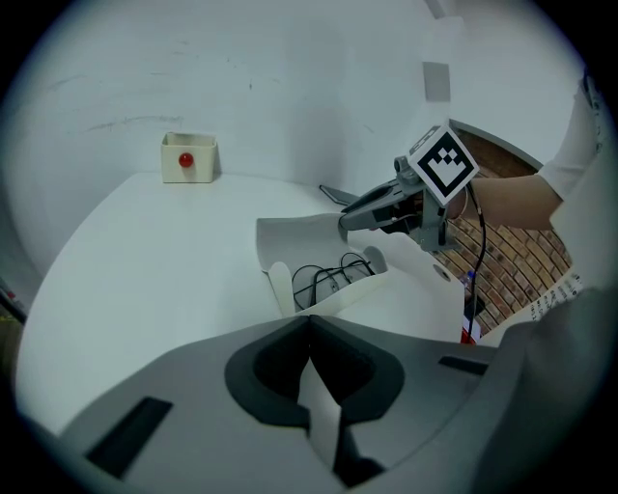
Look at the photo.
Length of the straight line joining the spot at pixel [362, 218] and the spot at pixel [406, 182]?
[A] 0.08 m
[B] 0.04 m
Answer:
[A] 0.08 m
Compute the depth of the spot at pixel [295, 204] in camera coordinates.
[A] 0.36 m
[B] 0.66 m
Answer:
[A] 0.36 m
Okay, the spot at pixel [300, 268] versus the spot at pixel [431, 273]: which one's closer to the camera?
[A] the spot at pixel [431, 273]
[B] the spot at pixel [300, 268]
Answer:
[B] the spot at pixel [300, 268]
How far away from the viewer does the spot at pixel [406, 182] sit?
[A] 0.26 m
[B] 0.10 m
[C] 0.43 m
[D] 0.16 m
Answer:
[D] 0.16 m
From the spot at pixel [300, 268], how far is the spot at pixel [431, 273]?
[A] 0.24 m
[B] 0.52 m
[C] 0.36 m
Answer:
[C] 0.36 m
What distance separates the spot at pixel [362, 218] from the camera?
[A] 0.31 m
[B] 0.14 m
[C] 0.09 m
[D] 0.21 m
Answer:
[D] 0.21 m
